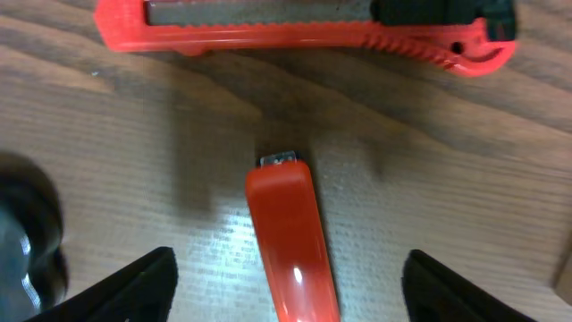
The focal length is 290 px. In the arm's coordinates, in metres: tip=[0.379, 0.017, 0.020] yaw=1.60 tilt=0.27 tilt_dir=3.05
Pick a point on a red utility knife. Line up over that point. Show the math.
Red utility knife: at (281, 197)
Where the gripper would land: (285, 264)
Offset right in the image ≈ -0.001 m
Offset up in the image ≈ 0.026 m
Image right, in the arm's axes = (cos(yaw), sin(yaw)) = (cos(1.60), sin(1.60)) = (-0.029, 1.000)
Image up, in the arm's axes = (-sin(yaw), cos(yaw)) = (-1.000, -0.029)
Move = offset right · image right + offset up · image up = -0.001 · (-0.029, 1.000) + 0.026 · (-1.000, -0.029) = (-0.026, -0.002) m
Goal = tip + move = (0.379, 0.017) + (-0.026, -0.002) = (0.353, 0.015) m
Length of the move = √((-0.026)² + (-0.002)²) = 0.026 m
Lined up to begin with (within 0.02 m)? 0.026 ≥ 0.02, so no
